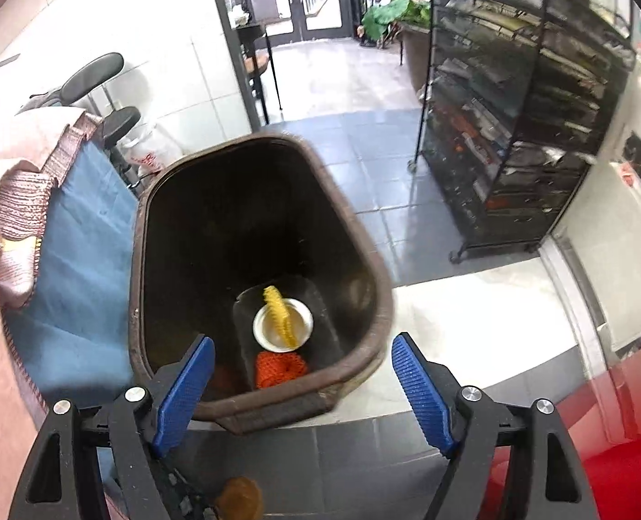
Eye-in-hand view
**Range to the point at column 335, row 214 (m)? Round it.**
0.25 m

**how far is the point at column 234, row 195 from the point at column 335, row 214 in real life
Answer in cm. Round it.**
18 cm

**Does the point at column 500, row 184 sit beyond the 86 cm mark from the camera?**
no

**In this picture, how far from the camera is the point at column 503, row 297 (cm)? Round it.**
71 cm

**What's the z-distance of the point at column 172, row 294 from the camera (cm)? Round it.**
28 cm

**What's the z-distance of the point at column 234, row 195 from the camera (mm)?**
369 mm

